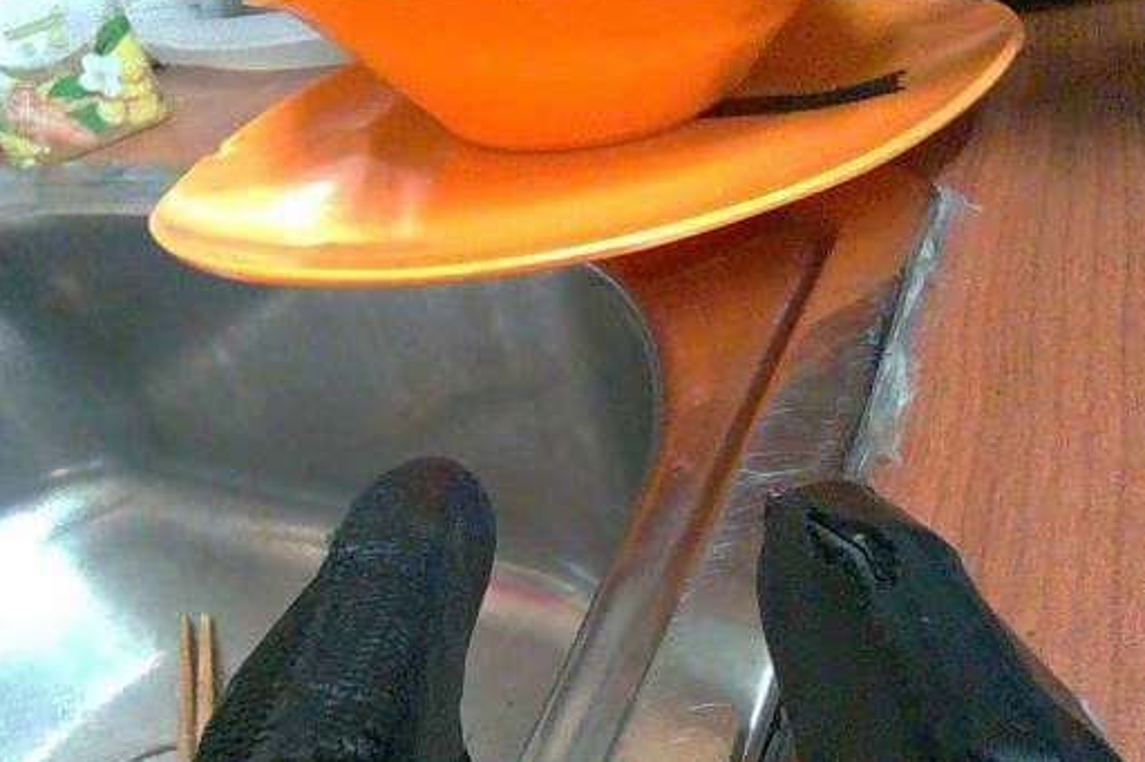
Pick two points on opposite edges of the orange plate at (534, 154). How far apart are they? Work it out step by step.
True size ≈ 20.2 cm
Edges: (155, 211), (989, 87)
Size in pixels = √((989 − 155)² + (211 − 87)²) = 843 px
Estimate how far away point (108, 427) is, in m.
0.411
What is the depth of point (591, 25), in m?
0.192
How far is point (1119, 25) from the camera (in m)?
0.265
